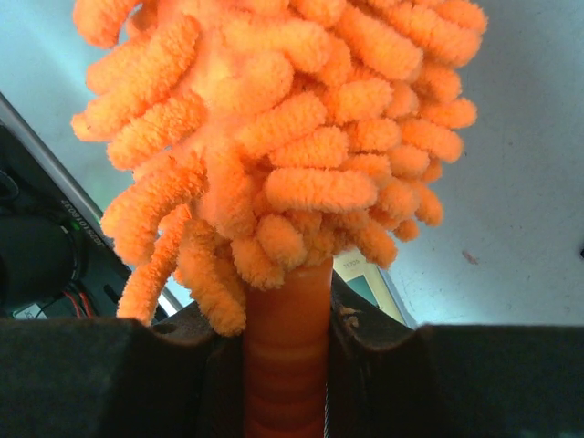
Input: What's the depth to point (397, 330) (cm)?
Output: about 7.4cm
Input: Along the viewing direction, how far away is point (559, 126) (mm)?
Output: about 207mm
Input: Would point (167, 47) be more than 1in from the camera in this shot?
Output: yes
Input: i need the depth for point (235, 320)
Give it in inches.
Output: about 3.0in
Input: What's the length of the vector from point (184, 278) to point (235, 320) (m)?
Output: about 0.014m
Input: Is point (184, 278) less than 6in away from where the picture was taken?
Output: yes
